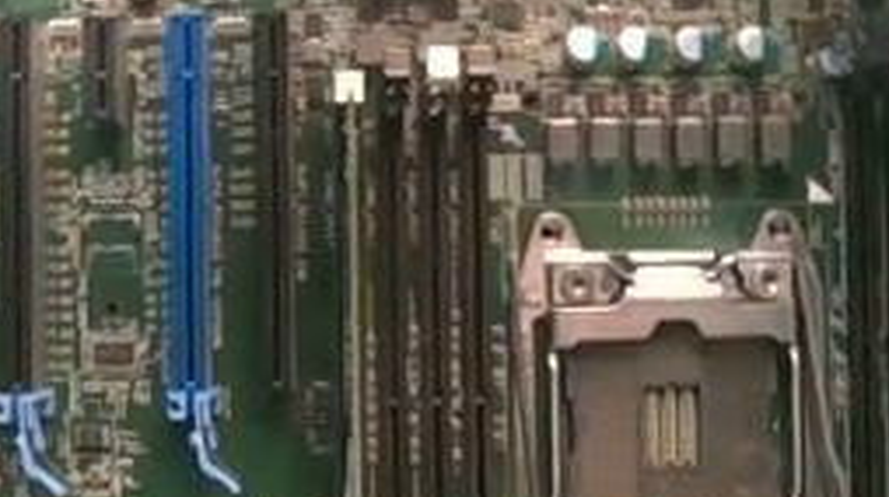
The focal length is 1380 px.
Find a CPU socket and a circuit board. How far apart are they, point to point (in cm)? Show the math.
CPU socket: at (673, 386), depth ≈ 34.0 cm
Circuit board: at (155, 484), depth ≈ 33.9 cm
Difference in the image plane ≈ 13.0 cm
Depth difference = 34.0 − 33.9 = 0.1 cm
Total distance = √(difference in the image plane² + depth difference²) = √(13.0² + 0.1²) = 13.0 cm
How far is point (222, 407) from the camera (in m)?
0.339
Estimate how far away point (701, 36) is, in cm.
33.7
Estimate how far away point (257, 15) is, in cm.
33.4
